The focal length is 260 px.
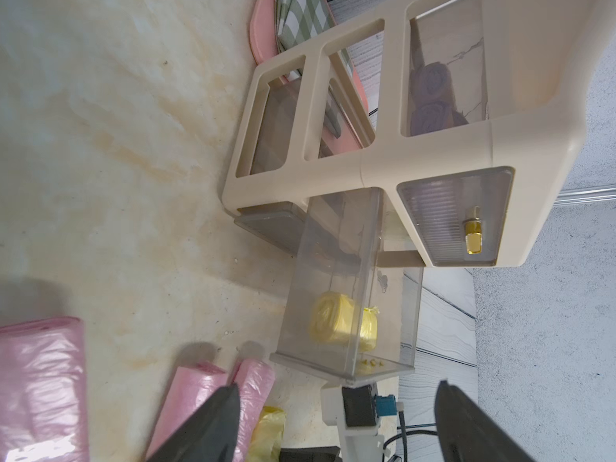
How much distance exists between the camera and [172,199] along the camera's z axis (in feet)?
0.709

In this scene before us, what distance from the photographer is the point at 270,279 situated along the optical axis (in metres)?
0.305

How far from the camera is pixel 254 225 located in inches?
9.56

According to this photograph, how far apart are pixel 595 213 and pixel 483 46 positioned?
841 millimetres

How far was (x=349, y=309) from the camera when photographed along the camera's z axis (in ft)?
0.533

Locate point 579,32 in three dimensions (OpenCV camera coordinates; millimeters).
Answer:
(130, -89, 120)

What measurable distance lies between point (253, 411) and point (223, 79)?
0.290 m

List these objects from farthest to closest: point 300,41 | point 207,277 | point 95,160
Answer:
point 300,41, point 207,277, point 95,160

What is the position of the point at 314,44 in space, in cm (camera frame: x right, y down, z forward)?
(0.8, -16.1, 25.0)

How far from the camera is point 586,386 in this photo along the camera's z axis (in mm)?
557

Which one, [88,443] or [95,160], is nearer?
[88,443]

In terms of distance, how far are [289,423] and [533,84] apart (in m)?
0.372

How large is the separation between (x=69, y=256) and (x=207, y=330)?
0.359ft

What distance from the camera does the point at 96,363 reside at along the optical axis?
0.553 ft

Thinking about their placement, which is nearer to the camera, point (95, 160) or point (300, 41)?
point (95, 160)

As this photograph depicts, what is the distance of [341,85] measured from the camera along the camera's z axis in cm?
27.2

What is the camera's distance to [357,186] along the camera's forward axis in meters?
0.180

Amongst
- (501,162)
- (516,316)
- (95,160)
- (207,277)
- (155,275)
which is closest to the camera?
(501,162)

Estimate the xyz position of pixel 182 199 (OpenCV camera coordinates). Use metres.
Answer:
(-0.101, -0.023, 0.223)

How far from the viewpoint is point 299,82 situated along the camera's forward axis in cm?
26.5

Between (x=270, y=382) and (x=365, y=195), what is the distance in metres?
0.188

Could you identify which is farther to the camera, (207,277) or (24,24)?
(207,277)

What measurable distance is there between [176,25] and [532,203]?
29.4 cm
